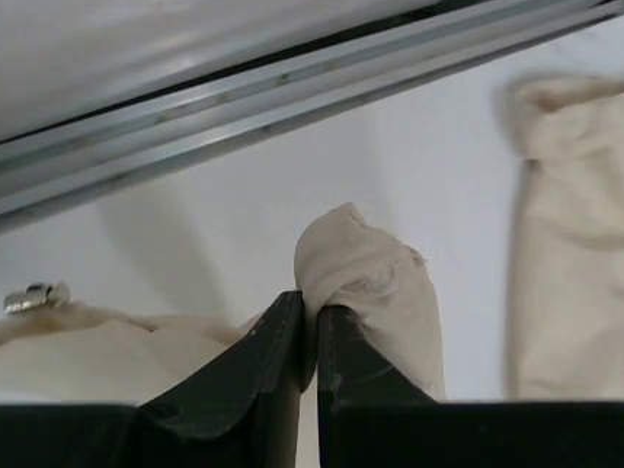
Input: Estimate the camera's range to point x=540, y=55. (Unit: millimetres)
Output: Approx. 467 millimetres
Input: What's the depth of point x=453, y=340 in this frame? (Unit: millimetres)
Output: Approx. 431 millimetres
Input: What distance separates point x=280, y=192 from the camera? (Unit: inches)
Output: Approx. 16.0 inches
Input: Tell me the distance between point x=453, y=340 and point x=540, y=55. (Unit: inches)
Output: Approx. 9.8 inches
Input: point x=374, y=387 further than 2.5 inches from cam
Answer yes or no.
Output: Yes
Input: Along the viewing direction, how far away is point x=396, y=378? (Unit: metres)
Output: Approx. 0.089 metres
